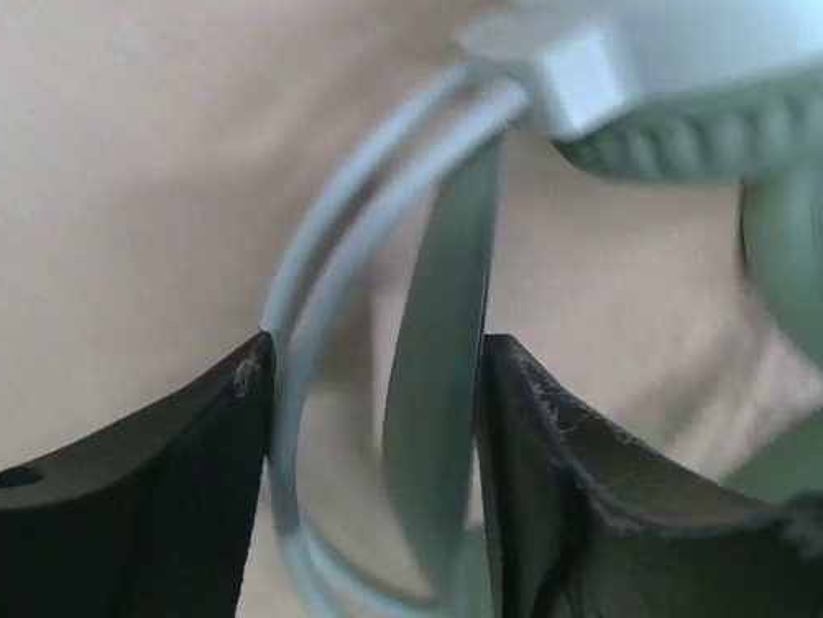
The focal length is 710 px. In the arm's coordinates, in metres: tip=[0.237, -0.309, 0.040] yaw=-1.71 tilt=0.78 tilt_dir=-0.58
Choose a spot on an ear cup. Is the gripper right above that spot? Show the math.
Ear cup: at (731, 132)
Spot straight below the gripper: (346, 315)
Gap right in the picture ≈ 0.041 m
Gap up in the picture ≈ 0.045 m
Picture right, in the arm's axes = (cos(yaw), sin(yaw)) = (cos(-1.71), sin(-1.71)) = (-0.139, -0.990)
Picture up, in the arm's axes = (-sin(yaw), cos(yaw)) = (0.990, -0.139)
Move = gap right × picture right + gap up × picture up = 0.041 × (-0.139, -0.990) + 0.045 × (0.990, -0.139) = (0.039, -0.047) m
Target = tip + move = (0.237, -0.309) + (0.039, -0.047) = (0.276, -0.356) m
Length of the move = √(0.039² + (-0.047)²) = 0.061 m
Lined up (within 0.02 m)? 0.061 ≥ 0.02, so no
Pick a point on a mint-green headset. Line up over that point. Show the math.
Mint-green headset: at (790, 22)
Spot straight below the gripper: (346, 315)
Gap right in the picture ≈ 0.043 m
Gap up in the picture ≈ 0.063 m
Picture right, in the arm's axes = (cos(yaw), sin(yaw)) = (cos(-1.71), sin(-1.71)) = (-0.139, -0.990)
Picture up, in the arm's axes = (-sin(yaw), cos(yaw)) = (0.990, -0.139)
Move = gap right × picture right + gap up × picture up = 0.043 × (-0.139, -0.990) + 0.063 × (0.990, -0.139) = (0.056, -0.051) m
Target = tip + move = (0.237, -0.309) + (0.056, -0.051) = (0.293, -0.360) m
Length of the move = √(0.056² + (-0.051)²) = 0.076 m
Lined up before moving (within 0.02 m)? 0.076 ≥ 0.02, so no
